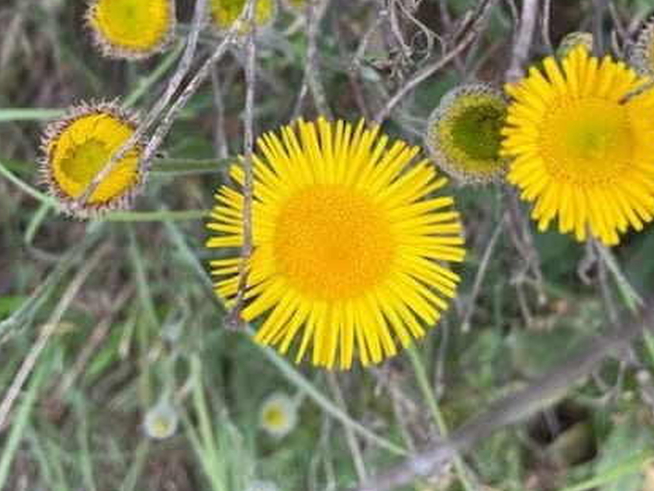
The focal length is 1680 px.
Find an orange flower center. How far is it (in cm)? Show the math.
Location: (333, 243)
Opposite edges: (281, 213), (385, 273)
Size in the image = sqrt((385 - 281)**2 + (273 - 213)**2) = 120 px
True size ~ 1.3 cm
Depth = focal length * true size / size in the image = 1680 * 1.3 / 120 = 18.2 cm
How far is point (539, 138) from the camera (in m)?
0.164
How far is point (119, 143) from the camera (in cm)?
17.7
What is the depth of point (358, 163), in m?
0.178
